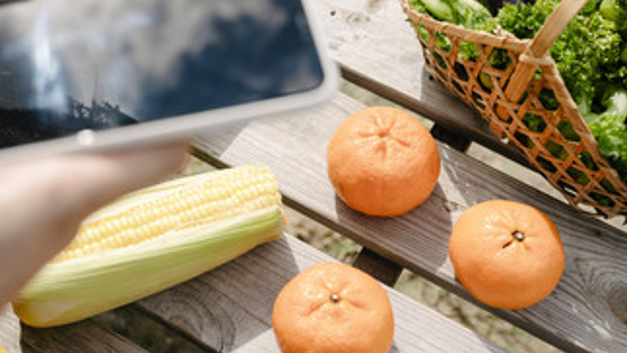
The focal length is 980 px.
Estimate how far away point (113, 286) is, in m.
0.545
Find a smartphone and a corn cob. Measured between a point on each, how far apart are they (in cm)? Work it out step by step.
Smartphone: at (134, 57), depth ≈ 39.8 cm
Corn cob: at (154, 243), depth ≈ 54.8 cm
Offset across the image ≈ 9.7 cm
Depth offset = 54.8 - 39.8 = 15.0 cm
Total distance = √(offset across the image² + depth offset²) = √(9.7² + 15.0²) = 17.9 cm
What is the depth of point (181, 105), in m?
0.391
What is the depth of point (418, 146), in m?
0.561
